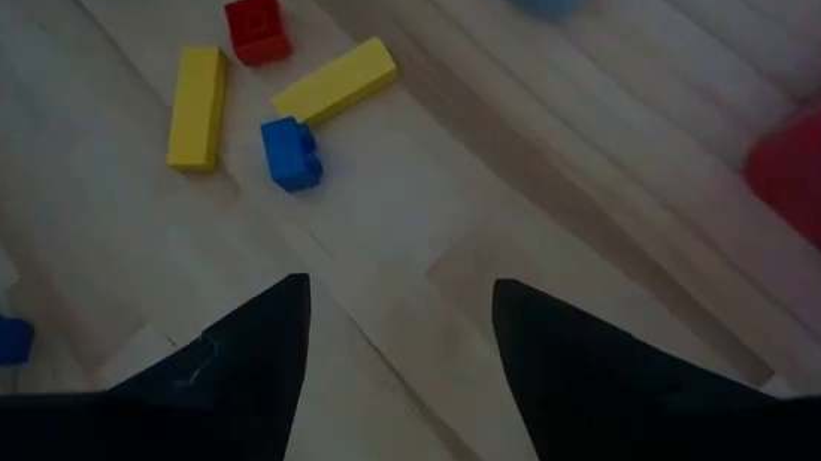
- viewer distance to the red block near x=256, y=23 (cm): 28.4
- the small blue plastic brick near x=294, y=164 width across (cm): 2.8
- width of the shorter yellow bar near x=202, y=67 in scene (cm): 2.9
- Euclidean the red block near x=256, y=23–the shorter yellow bar near x=202, y=67 (cm): 4.2
